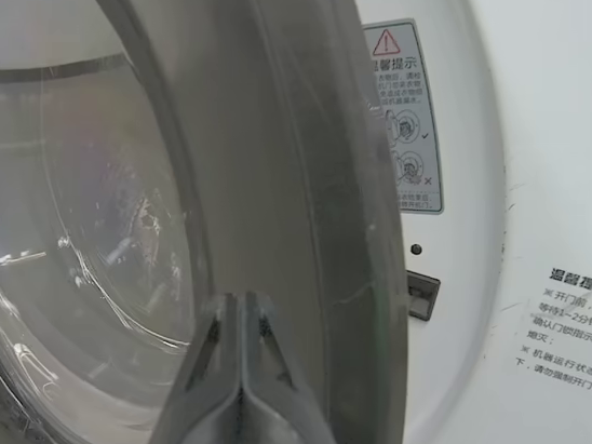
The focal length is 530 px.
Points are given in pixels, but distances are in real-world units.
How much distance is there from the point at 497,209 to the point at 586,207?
31 millimetres

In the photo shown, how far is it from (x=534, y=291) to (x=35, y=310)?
32.5 cm

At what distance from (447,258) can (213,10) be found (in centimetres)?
15.6

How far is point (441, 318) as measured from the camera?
0.237m

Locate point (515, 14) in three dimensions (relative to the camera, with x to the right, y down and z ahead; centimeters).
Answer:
(6.8, -6.5, 17.6)

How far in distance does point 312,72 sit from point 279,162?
18 mm

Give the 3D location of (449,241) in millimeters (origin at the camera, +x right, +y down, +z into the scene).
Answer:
(60, 8, 225)

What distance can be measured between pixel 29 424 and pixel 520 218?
12.87 inches

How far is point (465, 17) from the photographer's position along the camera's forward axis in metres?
0.189

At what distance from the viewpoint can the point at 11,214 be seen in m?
0.354

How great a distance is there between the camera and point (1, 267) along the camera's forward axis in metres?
0.363

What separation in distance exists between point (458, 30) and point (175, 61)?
0.387 ft

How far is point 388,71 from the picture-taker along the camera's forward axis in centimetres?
21.3

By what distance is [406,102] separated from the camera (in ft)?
0.702

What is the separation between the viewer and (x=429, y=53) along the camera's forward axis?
0.664 ft

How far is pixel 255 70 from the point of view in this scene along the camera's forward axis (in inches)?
4.04

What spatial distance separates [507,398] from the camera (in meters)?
0.223

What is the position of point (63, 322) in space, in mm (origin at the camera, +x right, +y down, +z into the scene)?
(-171, 74, 371)
